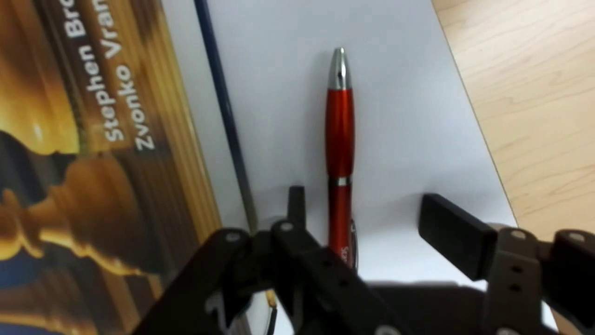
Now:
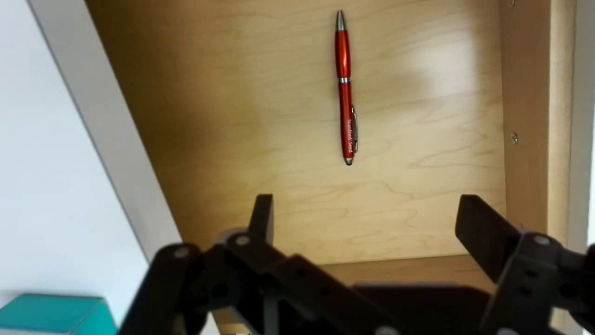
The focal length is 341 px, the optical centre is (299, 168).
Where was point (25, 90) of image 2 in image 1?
[413, 142]
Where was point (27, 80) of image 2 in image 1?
[418, 128]
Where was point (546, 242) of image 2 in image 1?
on the gripper
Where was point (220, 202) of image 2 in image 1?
hidden
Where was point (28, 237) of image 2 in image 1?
hidden
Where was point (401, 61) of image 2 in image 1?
out of view
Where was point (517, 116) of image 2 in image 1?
out of view
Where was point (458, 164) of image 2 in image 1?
out of view
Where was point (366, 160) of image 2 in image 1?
out of view
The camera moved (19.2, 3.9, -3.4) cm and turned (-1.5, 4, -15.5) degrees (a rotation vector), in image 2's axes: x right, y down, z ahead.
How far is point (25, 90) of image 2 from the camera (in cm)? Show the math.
Match in image 1: (413, 142)
Lens distortion: small
Corrected for the turn = (413, 142) rotated by (1.5, -4, 15.5) degrees = (391, 161)
Disparity in x = 391 − 25 = 366 px
Pixels from centre = 391 − 299 = 92 px
Depth = (focal length × move right − pixels from centre × move ahead) / disparity = (341 × 19.2 − 92 × (-3.4)) / 366 = (6547.2 − (-312.8)) / 366 = 6860 / 366 = 18.7 cm
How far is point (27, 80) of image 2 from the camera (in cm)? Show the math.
Match in image 1: (418, 128)
Lens distortion: small
Corrected for the turn = (418, 128) rotated by (1.5, -4, 15.5) degrees = (400, 150)
Disparity in x = 400 − 27 = 373 px
Pixels from centre = 400 − 299 = 101 px
Depth = (focal length × move right − pixels from centre × move ahead) / disparity = (341 × 19.2 − 101 × (-3.4)) / 373 = (6547.2 − (-343.4)) / 373 = 6890.6 / 373 = 18.5 cm
